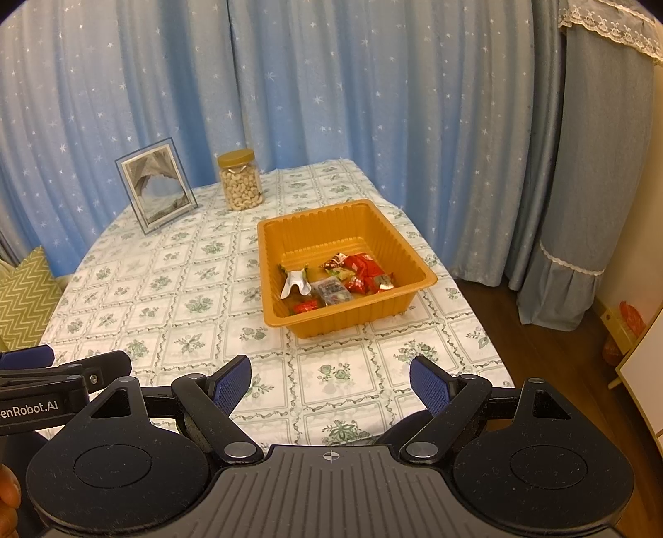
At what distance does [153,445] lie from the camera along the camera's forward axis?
5.2 centimetres

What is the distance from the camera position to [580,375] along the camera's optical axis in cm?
100.9

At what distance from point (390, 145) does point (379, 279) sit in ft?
2.673

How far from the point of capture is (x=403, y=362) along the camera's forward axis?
352mm

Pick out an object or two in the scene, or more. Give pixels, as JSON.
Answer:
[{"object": "orange plastic tray", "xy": [352, 318]}]

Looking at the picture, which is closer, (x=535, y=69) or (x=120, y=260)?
(x=120, y=260)

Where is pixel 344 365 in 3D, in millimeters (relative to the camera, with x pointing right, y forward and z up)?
(16, 360, -94)

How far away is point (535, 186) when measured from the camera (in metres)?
1.087

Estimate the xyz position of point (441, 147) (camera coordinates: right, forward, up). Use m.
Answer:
(0.390, 0.960, 0.489)

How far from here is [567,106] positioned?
29.38 inches

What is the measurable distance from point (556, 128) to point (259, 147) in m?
1.158

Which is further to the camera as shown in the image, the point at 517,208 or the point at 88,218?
the point at 517,208

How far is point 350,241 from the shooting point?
0.567 meters

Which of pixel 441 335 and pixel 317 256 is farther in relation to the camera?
pixel 317 256

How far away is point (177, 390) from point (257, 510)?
52mm

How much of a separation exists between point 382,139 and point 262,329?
0.888 metres

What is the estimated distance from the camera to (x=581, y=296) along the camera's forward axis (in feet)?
3.429

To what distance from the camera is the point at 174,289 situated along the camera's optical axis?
1.687 feet
